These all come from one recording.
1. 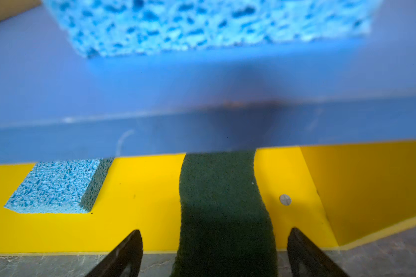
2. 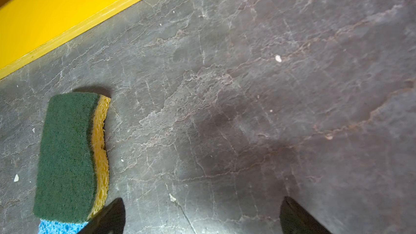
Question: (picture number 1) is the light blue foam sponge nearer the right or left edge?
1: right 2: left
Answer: 2: left

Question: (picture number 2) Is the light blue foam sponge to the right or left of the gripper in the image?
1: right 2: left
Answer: 2: left

